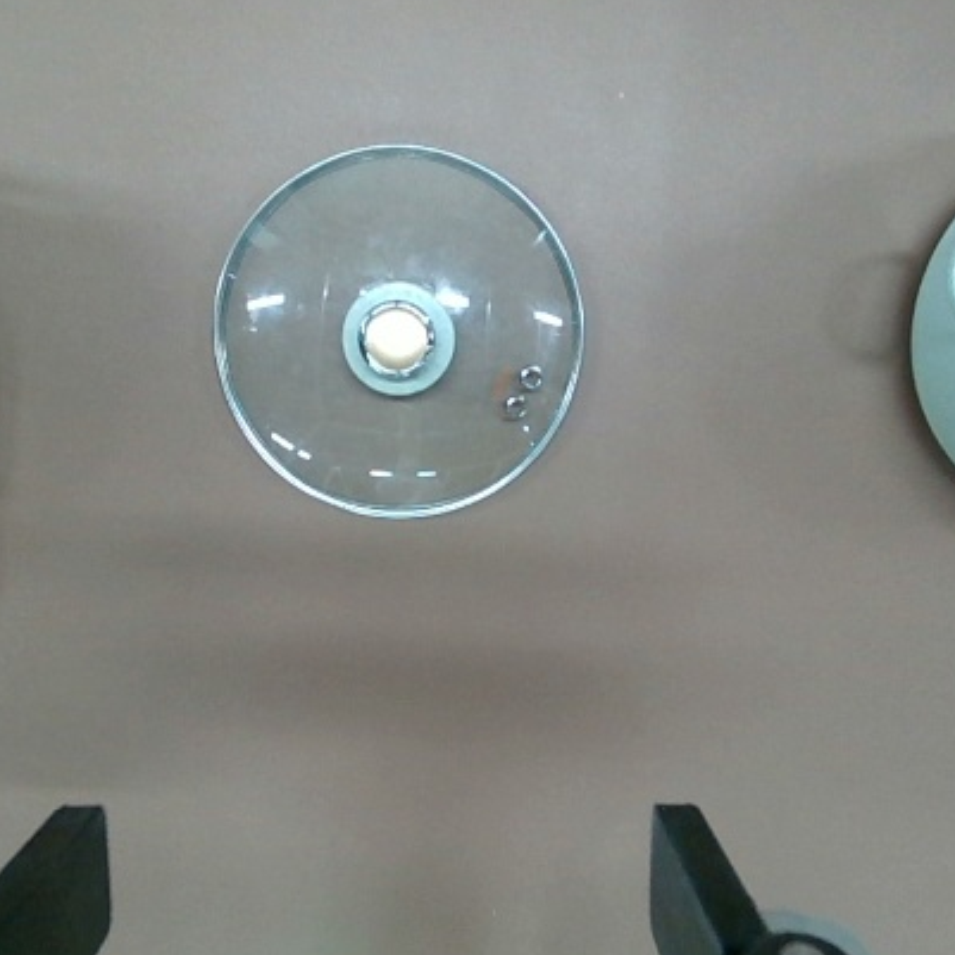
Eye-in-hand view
narrower than 40 cm, the lid?
Answer:
Yes.
Depth reading at the lid, in cm?
Answer:
60.5 cm.
